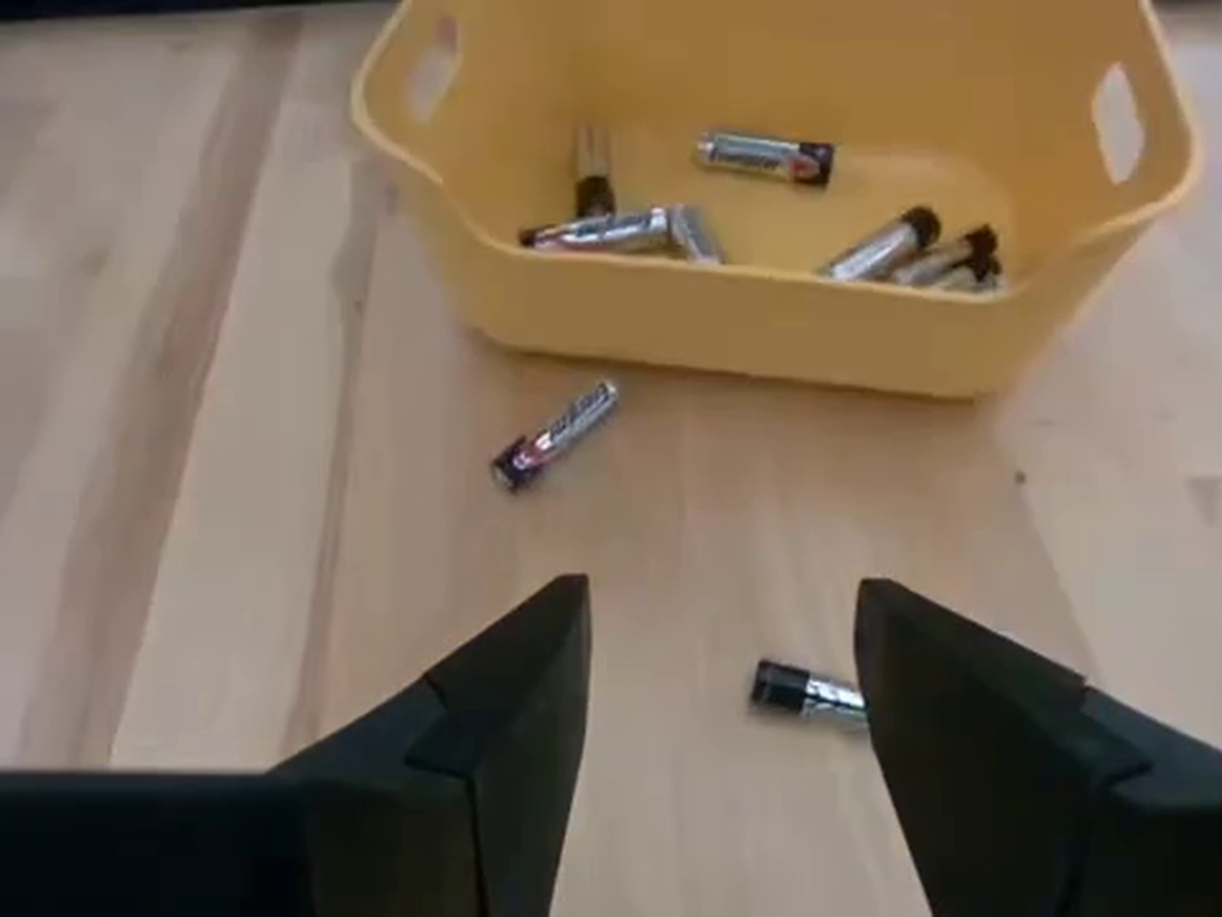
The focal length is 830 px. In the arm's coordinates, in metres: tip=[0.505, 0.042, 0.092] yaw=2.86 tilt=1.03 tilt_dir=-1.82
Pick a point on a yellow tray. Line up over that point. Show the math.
Yellow tray: at (752, 322)
Where the gripper would land: (725, 802)
Gap right in the picture ~ 0.012 m
Gap up in the picture ~ 0.112 m
Picture right, in the arm's axes = (cos(yaw), sin(yaw)) = (cos(2.86), sin(2.86)) = (-0.961, 0.278)
Picture up, in the arm's axes = (-sin(yaw), cos(yaw)) = (-0.278, -0.961)
Move = gap right * picture right + gap up * picture up = 0.012 * (-0.961, 0.278) + 0.112 * (-0.278, -0.961) = (-0.043, -0.104) m
New position = tip + move = (0.505, 0.042) + (-0.043, -0.104) = (0.462, -0.062) m
Distance to move = sqrt((-0.043)**2 + (-0.104)**2) = 0.113 m
Lined up to begin with (within 0.02 m)? 0.113 >= 0.02, so no
